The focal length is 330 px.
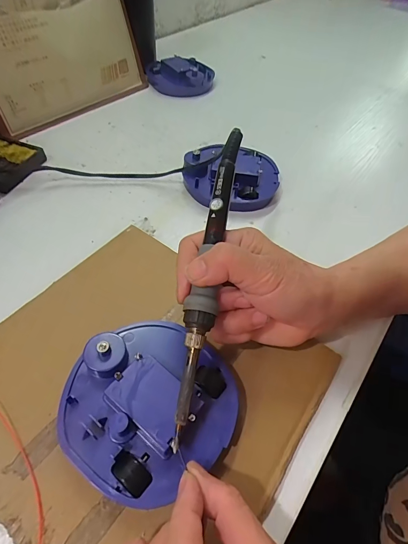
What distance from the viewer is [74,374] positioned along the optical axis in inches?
8.43

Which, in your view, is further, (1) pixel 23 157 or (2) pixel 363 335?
(1) pixel 23 157

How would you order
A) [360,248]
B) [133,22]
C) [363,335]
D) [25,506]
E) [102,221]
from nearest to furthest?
[25,506] → [363,335] → [102,221] → [133,22] → [360,248]

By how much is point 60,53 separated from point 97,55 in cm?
5.9

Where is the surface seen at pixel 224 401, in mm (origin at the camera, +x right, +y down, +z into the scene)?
(14, 85, 216)

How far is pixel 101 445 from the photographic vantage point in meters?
0.20

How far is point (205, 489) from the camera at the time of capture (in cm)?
16.7

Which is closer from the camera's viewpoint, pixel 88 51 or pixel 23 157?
pixel 23 157

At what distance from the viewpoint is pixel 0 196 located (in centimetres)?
35.3

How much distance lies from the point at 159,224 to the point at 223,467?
227 millimetres

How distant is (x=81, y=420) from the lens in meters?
0.20

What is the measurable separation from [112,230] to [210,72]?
0.36 m

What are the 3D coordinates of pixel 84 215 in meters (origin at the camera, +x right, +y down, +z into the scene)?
(-0.126, -0.060, 0.345)

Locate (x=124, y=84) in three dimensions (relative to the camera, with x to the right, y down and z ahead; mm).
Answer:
(-122, -288, 503)

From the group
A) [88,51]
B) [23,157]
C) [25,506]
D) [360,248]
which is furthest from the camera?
[360,248]

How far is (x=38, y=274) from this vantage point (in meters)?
0.31

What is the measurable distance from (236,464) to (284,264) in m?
0.13

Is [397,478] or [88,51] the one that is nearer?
[397,478]

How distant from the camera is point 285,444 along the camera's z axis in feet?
0.70

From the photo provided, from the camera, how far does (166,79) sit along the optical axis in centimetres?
52.2

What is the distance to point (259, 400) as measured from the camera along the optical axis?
0.749ft

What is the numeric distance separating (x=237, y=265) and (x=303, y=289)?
4.7 centimetres

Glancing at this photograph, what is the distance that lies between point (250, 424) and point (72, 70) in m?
0.48
